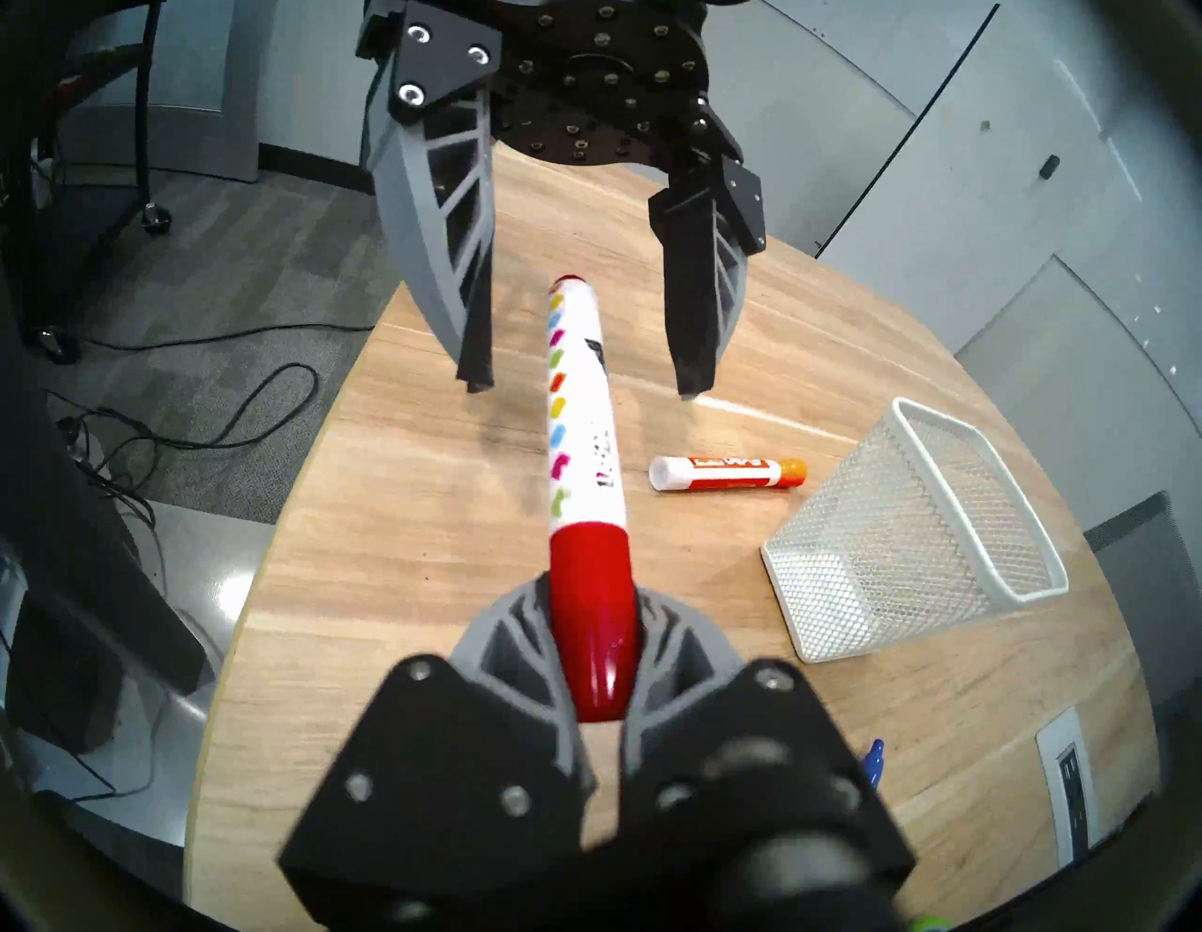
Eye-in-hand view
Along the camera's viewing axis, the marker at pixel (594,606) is 8.3 cm out.
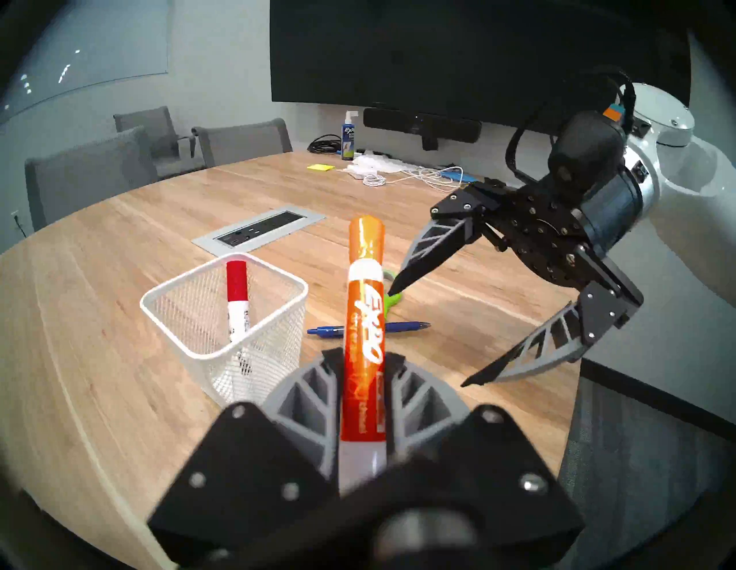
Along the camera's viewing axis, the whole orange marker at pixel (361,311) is 11.7 cm out.
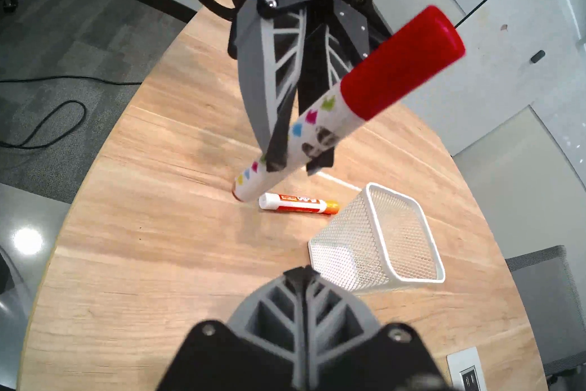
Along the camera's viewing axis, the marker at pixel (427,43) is 6.4 cm out.
